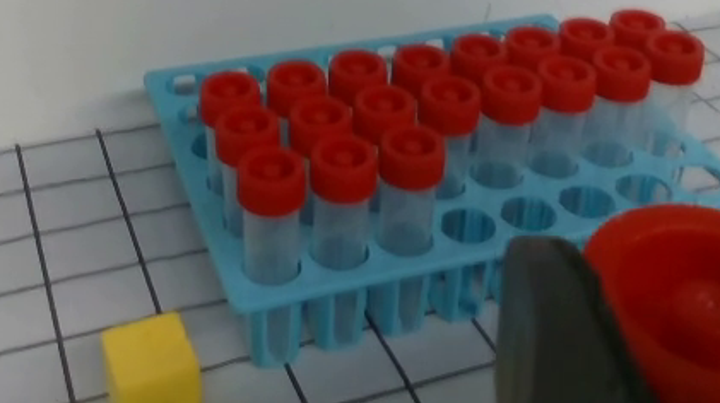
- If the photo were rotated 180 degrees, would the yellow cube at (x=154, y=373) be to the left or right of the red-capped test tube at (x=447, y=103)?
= right
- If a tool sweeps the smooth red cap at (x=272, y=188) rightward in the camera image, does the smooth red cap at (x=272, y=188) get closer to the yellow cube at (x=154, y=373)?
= no
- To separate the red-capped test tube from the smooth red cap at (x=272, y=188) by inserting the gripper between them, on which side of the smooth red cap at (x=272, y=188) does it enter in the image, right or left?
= right
